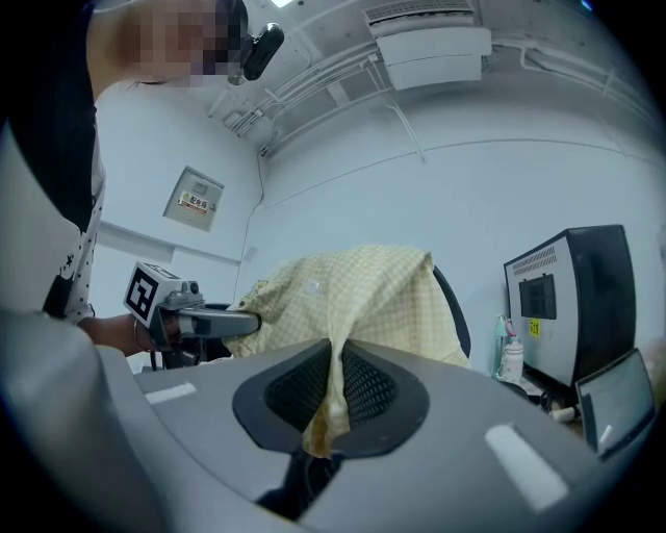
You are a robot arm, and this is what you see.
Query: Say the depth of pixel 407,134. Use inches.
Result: Roughly 39.5 inches
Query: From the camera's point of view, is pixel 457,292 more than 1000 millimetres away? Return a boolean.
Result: False
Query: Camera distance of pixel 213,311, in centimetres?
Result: Roughly 16.4 centimetres
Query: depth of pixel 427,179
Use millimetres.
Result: Roughly 870 millimetres
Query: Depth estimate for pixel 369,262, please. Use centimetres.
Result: Roughly 13.1 centimetres
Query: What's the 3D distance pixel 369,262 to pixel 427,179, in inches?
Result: Roughly 43.2 inches
